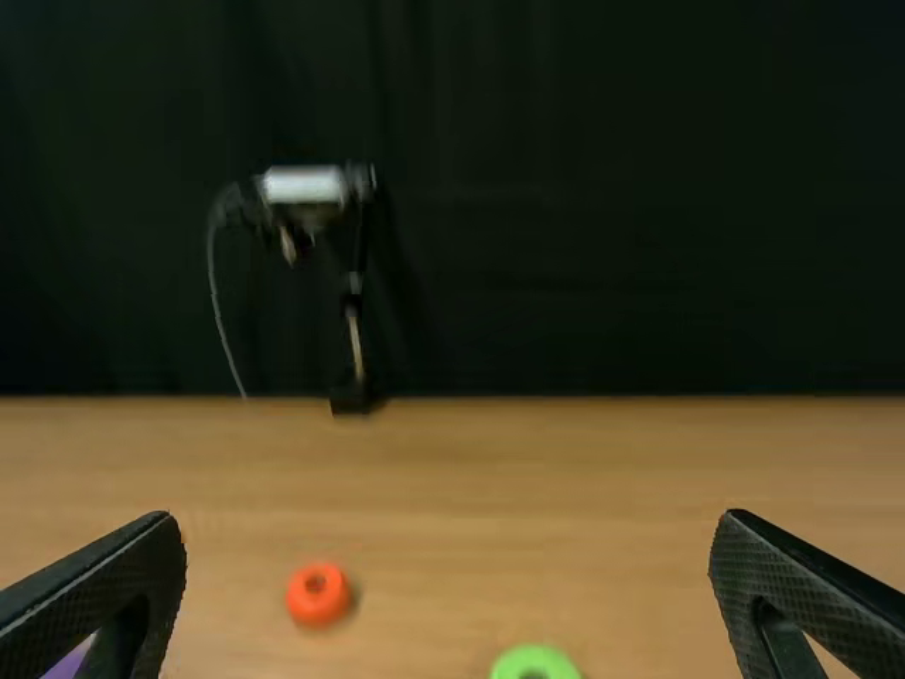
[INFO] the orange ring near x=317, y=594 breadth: 0.041 metres
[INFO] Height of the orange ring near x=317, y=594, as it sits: 0.021 metres
